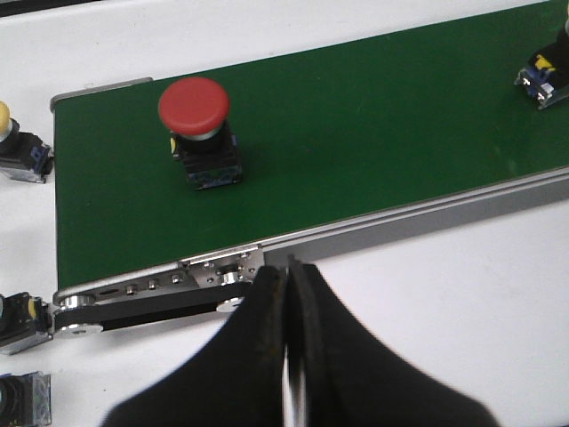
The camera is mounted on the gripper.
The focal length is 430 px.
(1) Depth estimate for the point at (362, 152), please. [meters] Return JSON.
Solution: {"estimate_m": 0.307}
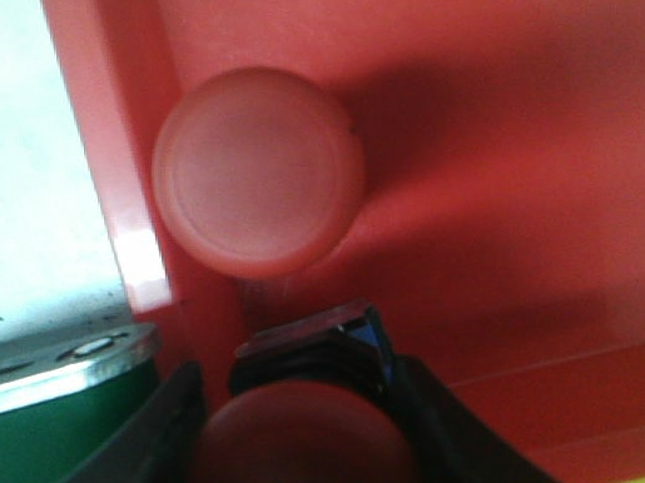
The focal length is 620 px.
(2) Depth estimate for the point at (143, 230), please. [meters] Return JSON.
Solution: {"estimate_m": 0.153}
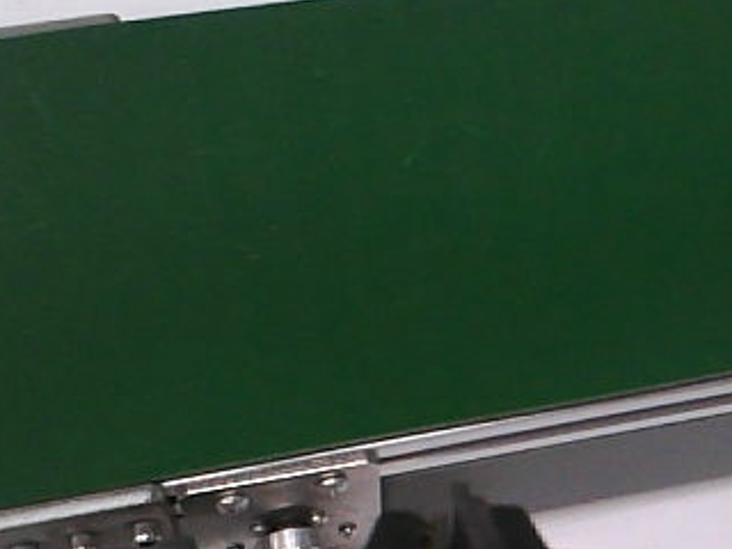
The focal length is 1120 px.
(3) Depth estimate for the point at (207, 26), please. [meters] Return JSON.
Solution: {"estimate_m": 0.347}
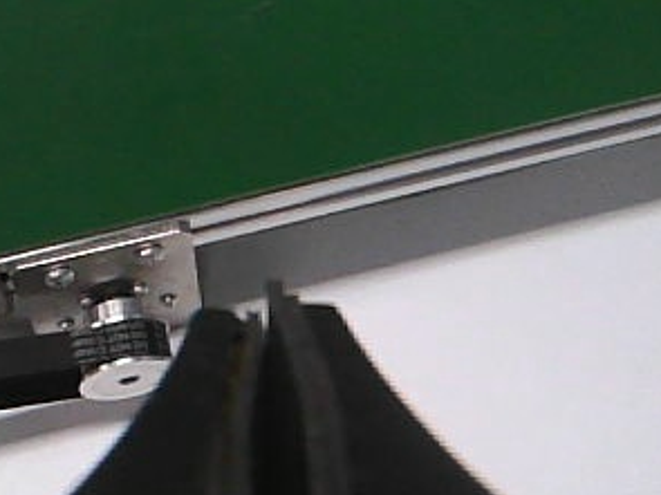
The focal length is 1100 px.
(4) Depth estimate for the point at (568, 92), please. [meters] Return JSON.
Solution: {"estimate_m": 0.310}
